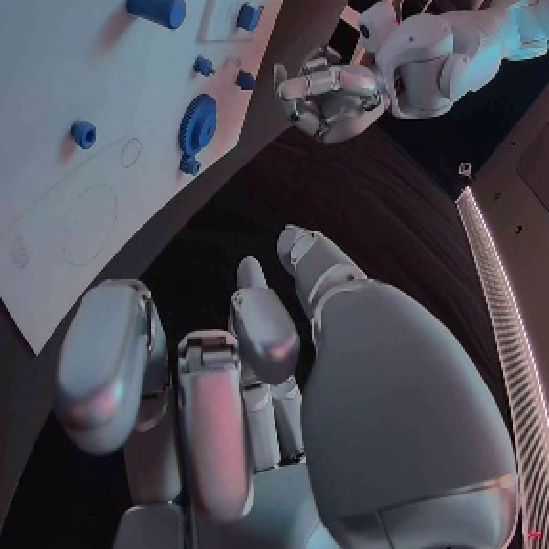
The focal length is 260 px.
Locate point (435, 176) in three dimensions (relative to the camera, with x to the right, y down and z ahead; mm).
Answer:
(1710, -910, 2408)

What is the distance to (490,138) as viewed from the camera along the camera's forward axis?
6.645 ft

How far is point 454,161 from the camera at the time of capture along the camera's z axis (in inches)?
89.52

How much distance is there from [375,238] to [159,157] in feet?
3.73

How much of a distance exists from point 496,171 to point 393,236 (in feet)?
5.88

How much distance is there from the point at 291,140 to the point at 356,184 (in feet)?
1.42

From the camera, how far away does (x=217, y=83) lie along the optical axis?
0.29 meters

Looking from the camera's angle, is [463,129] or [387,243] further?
[463,129]

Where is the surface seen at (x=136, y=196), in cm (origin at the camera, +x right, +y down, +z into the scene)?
(-14.6, -6.7, 25.4)

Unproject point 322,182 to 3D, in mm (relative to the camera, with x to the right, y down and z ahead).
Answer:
(233, -377, 1277)

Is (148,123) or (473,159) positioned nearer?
(148,123)

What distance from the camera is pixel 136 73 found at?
0.17 metres

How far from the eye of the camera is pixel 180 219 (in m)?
0.40

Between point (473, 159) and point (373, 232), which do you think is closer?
point (373, 232)

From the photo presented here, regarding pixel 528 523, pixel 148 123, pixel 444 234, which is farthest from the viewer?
pixel 444 234

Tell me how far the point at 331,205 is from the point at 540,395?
55.21 inches

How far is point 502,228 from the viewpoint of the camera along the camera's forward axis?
1580mm

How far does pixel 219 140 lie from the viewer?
14.87 inches

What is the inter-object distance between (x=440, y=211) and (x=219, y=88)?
2257 millimetres

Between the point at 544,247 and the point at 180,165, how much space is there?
2.07 m

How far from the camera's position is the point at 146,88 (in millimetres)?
191

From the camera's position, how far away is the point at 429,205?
73.96 inches

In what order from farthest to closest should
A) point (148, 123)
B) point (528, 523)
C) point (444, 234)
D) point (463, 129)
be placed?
point (463, 129), point (444, 234), point (528, 523), point (148, 123)
